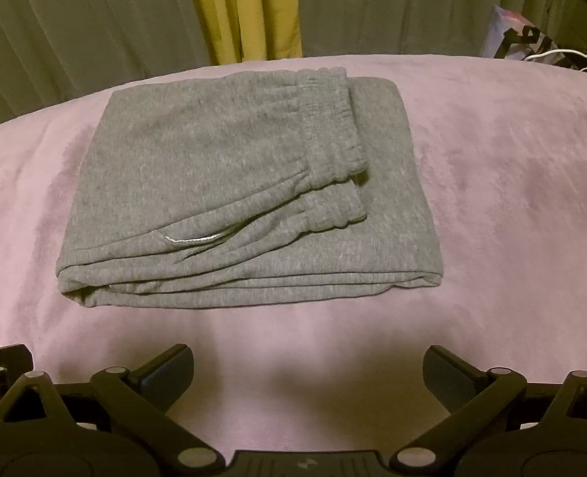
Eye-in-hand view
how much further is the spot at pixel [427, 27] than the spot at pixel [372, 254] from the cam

Approximately 826 mm.

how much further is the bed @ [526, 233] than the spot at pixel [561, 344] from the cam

Approximately 63 mm.

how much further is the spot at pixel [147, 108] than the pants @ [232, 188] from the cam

Approximately 75 mm.

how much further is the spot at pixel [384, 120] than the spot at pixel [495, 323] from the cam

Approximately 78 mm.

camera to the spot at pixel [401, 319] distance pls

Maybe 306 mm.

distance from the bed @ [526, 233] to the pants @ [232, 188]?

300 mm or so.

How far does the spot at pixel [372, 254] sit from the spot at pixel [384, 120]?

It comes to 160 mm.

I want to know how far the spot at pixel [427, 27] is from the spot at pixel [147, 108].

Just about 1165 mm.

